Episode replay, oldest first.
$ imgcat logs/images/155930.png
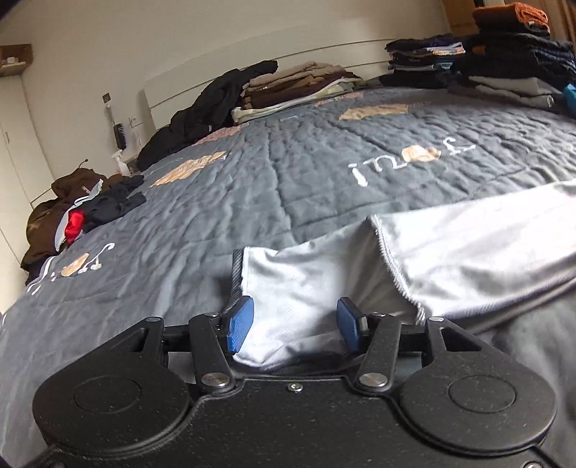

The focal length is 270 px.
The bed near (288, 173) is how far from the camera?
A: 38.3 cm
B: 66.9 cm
A
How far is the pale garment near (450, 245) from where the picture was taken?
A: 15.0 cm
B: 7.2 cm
A
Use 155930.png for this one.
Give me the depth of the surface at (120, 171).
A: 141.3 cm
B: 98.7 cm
A
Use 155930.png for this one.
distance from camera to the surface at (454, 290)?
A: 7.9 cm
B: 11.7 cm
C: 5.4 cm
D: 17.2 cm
B
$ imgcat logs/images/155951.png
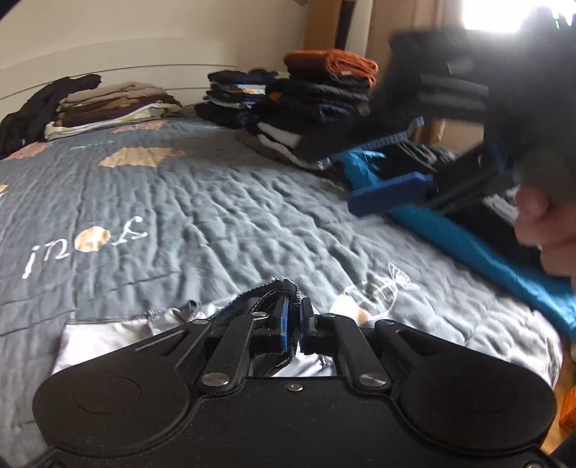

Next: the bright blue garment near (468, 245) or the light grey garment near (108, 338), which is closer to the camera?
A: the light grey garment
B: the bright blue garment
A
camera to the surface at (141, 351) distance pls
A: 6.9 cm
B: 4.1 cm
A
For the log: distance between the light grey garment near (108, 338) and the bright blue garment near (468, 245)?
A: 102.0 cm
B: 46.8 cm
B
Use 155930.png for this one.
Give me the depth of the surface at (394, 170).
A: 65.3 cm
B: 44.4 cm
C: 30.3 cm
C
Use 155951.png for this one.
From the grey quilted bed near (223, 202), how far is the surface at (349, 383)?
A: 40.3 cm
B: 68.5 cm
A
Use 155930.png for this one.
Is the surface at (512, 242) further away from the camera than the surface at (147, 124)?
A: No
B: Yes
A
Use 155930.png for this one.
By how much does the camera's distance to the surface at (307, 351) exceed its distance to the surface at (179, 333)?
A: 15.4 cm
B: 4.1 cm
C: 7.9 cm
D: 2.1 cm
B
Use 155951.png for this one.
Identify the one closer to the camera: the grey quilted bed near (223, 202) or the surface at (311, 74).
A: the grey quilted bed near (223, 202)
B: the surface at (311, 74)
A
